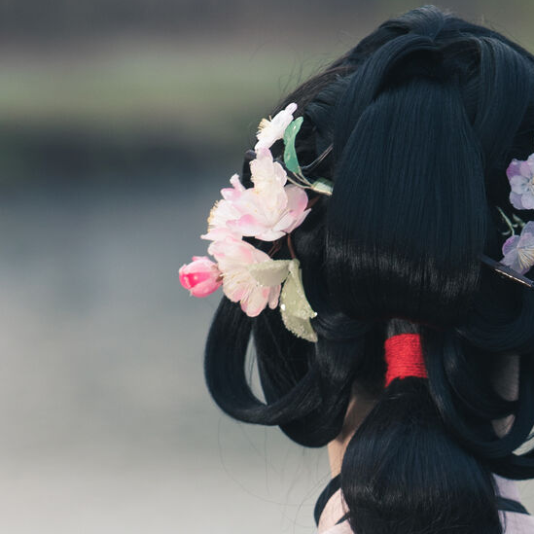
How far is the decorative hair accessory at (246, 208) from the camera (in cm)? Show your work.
Opposite edges: (293, 102), (295, 336)
Actual size ~ 13.0 cm
Size in the image = sqrt((295 - 293)**2 + (336 - 102)**2) = 234 px
Focal length ~ 6880 px
Depth = focal length * actual size / size in the image = 6880 * 13.0 / 234 = 382.2 cm
